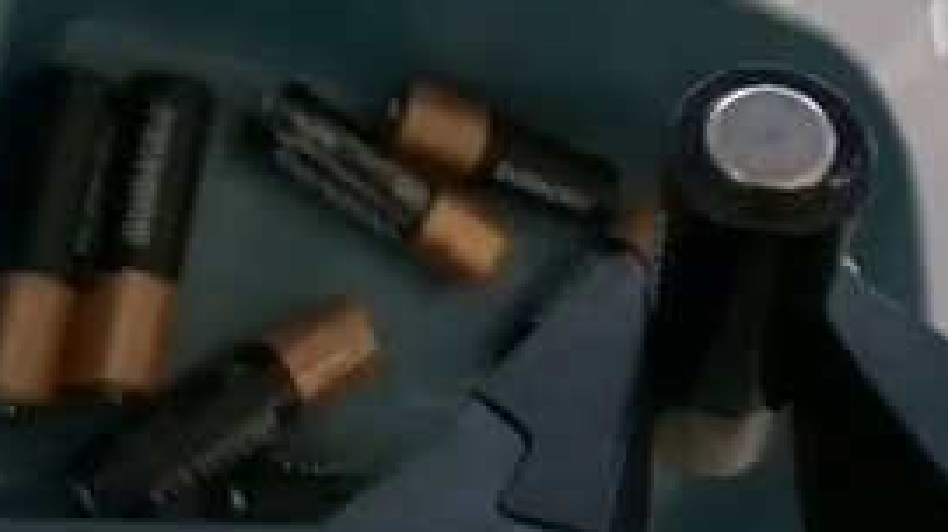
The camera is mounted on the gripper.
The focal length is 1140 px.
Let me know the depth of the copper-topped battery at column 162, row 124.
16.8 cm.
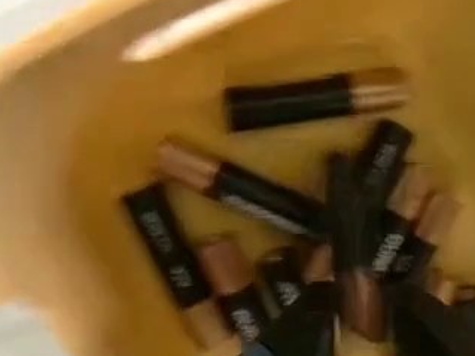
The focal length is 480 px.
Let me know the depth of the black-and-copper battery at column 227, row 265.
11.4 cm.
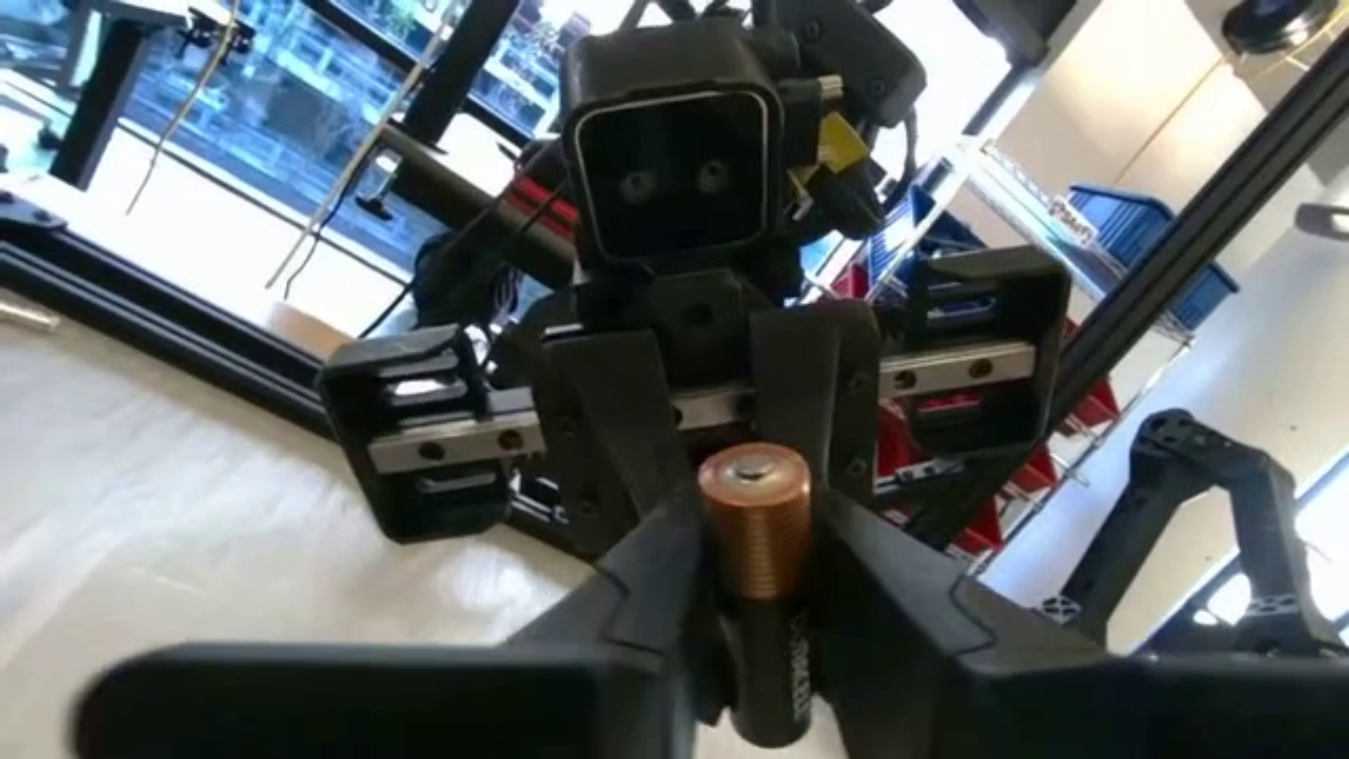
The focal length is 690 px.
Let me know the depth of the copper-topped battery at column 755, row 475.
8.8 cm.
